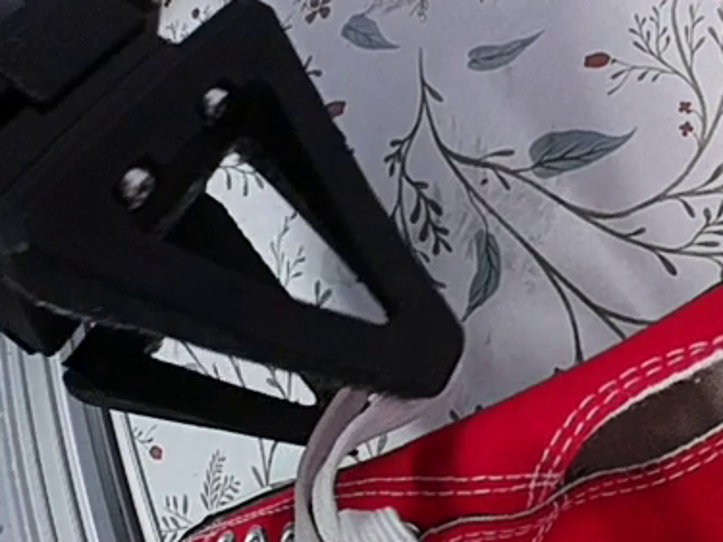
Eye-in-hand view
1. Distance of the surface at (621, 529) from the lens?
115 mm
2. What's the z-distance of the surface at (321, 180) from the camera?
112 mm
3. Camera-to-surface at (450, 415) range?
185 mm
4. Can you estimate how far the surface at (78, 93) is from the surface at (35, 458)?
291 mm
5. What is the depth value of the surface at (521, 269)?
182 mm
